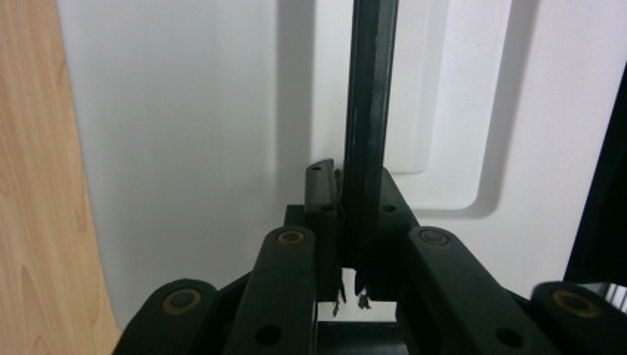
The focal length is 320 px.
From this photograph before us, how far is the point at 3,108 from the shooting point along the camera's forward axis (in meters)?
0.23

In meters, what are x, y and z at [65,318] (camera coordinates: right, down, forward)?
(-0.223, 0.127, 0.286)

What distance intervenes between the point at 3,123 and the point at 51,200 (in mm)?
64

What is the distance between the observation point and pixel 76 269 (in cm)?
27.3

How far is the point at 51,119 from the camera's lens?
238 millimetres

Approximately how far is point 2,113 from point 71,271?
0.14m

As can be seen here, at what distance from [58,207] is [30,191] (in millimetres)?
23

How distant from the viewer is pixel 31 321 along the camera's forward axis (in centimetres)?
28.5

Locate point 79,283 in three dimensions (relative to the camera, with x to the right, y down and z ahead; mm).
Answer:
(-204, 92, 277)

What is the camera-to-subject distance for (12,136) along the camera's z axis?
0.24 m

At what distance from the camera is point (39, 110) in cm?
23.6

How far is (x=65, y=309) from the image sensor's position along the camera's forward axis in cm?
28.4

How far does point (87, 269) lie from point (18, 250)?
0.06 metres

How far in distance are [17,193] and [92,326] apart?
133mm

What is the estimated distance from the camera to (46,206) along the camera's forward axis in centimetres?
25.6

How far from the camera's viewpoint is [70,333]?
291 mm

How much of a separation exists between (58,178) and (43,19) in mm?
114

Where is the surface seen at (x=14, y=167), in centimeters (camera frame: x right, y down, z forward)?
(-23.2, -0.8, 24.7)
